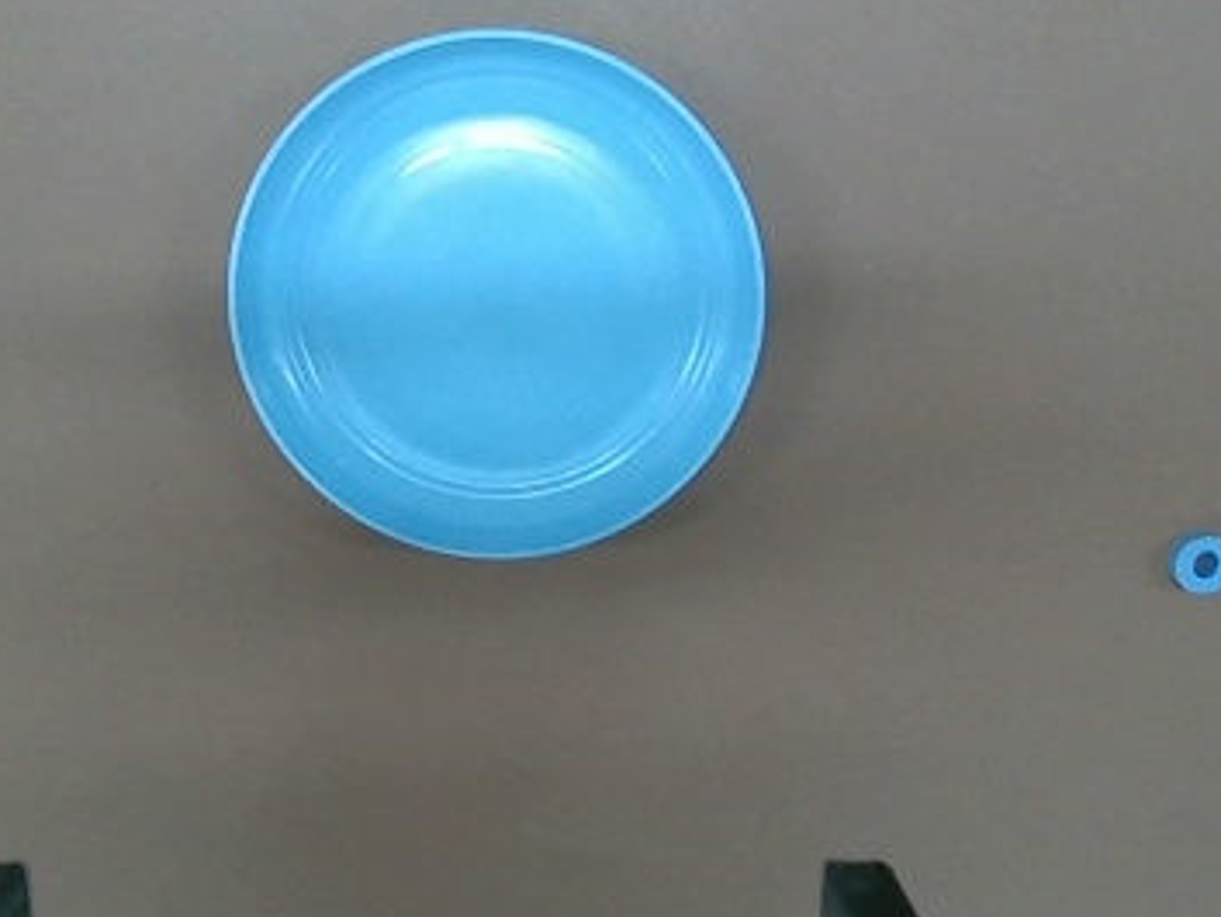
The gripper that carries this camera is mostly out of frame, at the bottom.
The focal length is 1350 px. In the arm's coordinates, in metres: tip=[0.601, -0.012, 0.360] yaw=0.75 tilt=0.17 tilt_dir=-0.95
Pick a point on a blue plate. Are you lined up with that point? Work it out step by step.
Blue plate: pixel (499, 275)
Spot straight below the gripper: (507, 308)
Offset right in the image ≈ -0.003 m
Offset up in the image ≈ 0.013 m
Image right, in the arm's axes = (cos(yaw), sin(yaw)) = (cos(0.75), sin(0.75)) = (0.732, 0.682)
Image up, in the arm's axes = (-sin(yaw), cos(yaw)) = (-0.682, 0.732)
Move = offset right * image right + offset up * image up = -0.003 * (0.732, 0.682) + 0.013 * (-0.682, 0.732) = (-0.011, 0.007) m
New position = tip + move = (0.601, -0.012) + (-0.011, 0.007) = (0.590, -0.005) m
Length of the move = sqrt((-0.011)^2 + 0.007^2) = 0.013 m
Lined up (within 0.02 m)? 0.013 < 0.02, so yes
